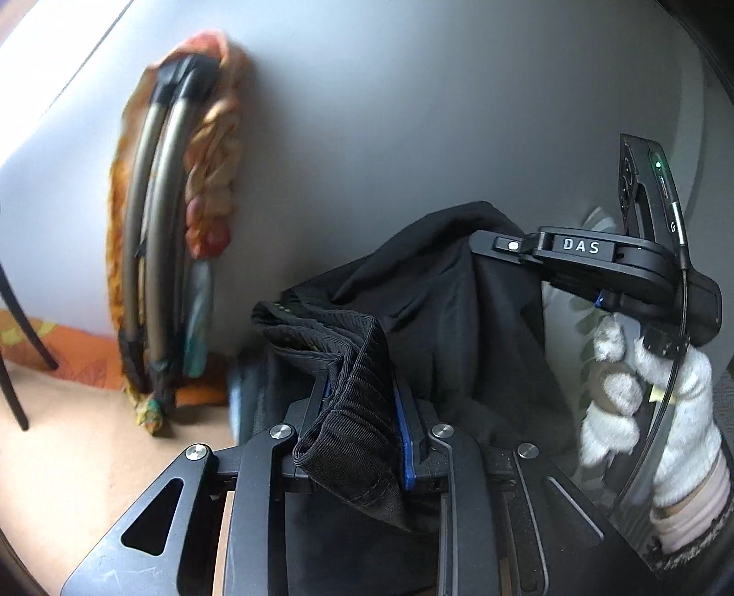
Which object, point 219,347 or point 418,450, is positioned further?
point 219,347

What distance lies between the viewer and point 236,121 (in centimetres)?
16.5

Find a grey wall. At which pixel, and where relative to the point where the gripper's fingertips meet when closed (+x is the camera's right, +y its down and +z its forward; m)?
(413, 115), offset (0.054, -0.233, 0.111)

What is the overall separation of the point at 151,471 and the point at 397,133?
39.4cm

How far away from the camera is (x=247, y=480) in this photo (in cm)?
5.5

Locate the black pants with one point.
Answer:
[441, 294]

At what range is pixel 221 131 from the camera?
155 mm

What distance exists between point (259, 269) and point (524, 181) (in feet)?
1.227

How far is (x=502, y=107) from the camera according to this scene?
0.848 feet

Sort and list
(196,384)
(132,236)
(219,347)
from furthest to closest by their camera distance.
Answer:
(219,347)
(196,384)
(132,236)

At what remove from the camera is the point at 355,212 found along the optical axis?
0.288 meters

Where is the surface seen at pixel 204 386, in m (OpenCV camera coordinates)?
(-0.168, 0.086, 0.259)

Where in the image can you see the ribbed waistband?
(340,367)

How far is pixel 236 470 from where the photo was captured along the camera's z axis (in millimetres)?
61

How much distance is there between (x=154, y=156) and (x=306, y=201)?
0.154 meters

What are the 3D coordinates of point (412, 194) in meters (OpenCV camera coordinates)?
(0.056, -0.125, 0.298)

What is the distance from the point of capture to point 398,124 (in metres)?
0.243

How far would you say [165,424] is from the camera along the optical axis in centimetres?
20.0

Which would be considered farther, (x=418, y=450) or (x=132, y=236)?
(x=132, y=236)

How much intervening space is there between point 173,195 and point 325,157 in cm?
14.5
